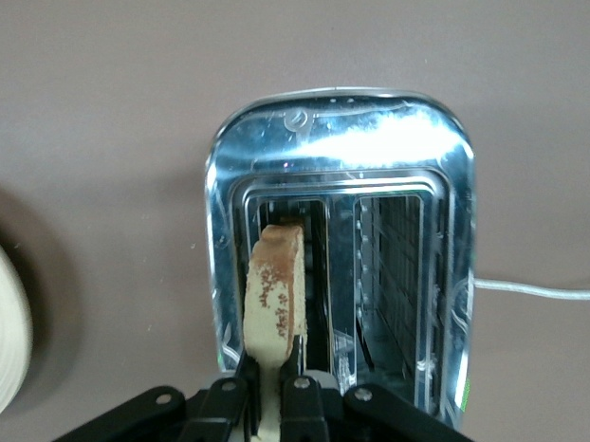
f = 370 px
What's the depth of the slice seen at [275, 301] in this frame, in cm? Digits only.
13.3
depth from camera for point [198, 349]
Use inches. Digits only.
16.4
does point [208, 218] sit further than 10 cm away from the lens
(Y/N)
Y
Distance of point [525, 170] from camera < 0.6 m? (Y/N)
Y
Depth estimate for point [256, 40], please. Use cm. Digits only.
34.9
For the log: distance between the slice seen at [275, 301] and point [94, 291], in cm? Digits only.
34.9
